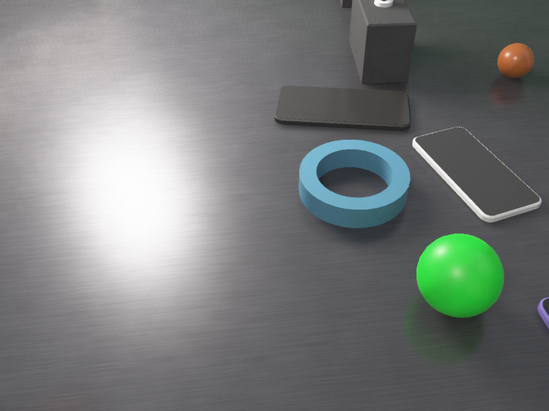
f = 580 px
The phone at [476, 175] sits 593 millimeters from the camera.
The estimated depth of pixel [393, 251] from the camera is 527 millimeters.
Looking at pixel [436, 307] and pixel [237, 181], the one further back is pixel [237, 181].
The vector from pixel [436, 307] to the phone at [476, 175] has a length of 196 millimeters.
